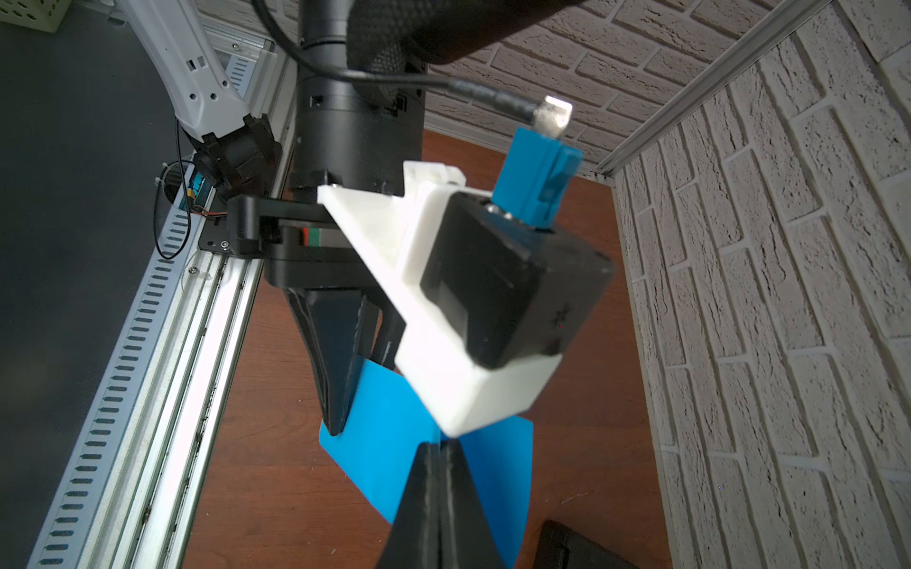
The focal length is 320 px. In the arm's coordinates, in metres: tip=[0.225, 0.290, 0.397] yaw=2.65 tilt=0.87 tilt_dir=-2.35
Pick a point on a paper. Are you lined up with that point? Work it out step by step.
Paper: at (364, 444)
Going straight down, the gripper lands at: (410, 446)
Offset right in the picture: about -0.016 m
Offset up in the picture: about -0.002 m
Picture right, in the arm's axes = (cos(yaw), sin(yaw)) = (cos(2.65), sin(2.65)) = (-0.882, 0.472)
Picture up, in the arm's axes = (-sin(yaw), cos(yaw)) = (-0.472, -0.882)
Move = offset right * picture right + offset up * picture up = -0.016 * (-0.882, 0.472) + (-0.002) * (-0.472, -0.882) = (0.015, -0.006) m
Goal = tip + move = (0.225, 0.290) + (0.015, -0.006) = (0.240, 0.284) m
Distance to move = sqrt(0.015^2 + (-0.006)^2) = 0.016 m
Lined up (within 0.02 m)? 0.016 < 0.02, so yes
